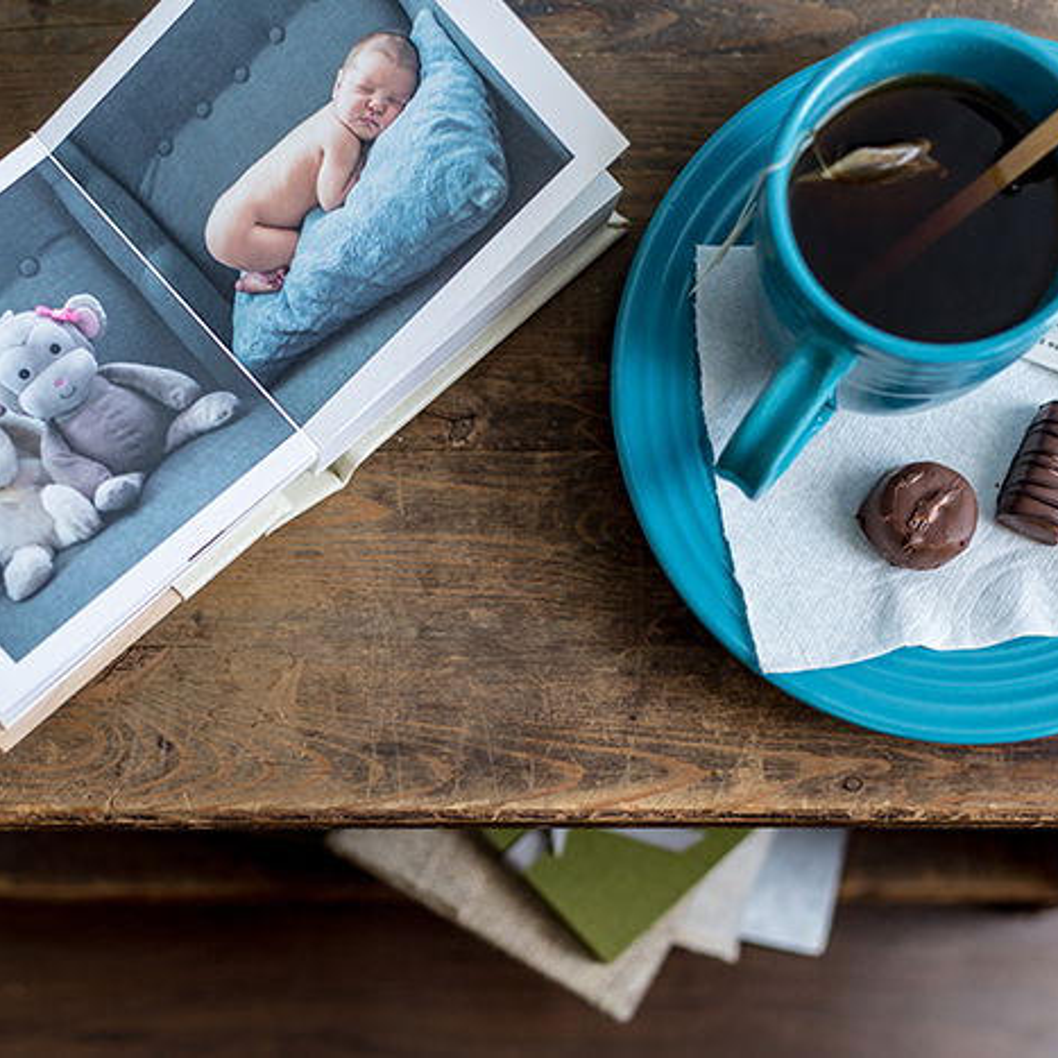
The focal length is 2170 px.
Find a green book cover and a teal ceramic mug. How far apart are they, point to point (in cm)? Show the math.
Green book cover: pixel (610, 875), depth: about 78.0 cm
Teal ceramic mug: pixel (857, 345), depth: about 50.4 cm
Offset in the image plane: about 17.0 cm
Depth offset = 78.0 - 50.4 = 27.6 cm
Straight-line distance = sqrt(offset in the image plane^2 + depth offset^2) = sqrt(17.0^2 + 27.6^2) = 32.4 cm
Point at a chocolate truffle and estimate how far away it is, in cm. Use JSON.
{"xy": [1050, 472], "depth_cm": 57.0}
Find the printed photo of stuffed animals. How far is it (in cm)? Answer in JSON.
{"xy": [28, 408], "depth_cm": 58.1}
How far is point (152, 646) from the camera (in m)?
0.608
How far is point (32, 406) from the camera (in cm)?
58.1
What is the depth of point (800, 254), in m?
0.511
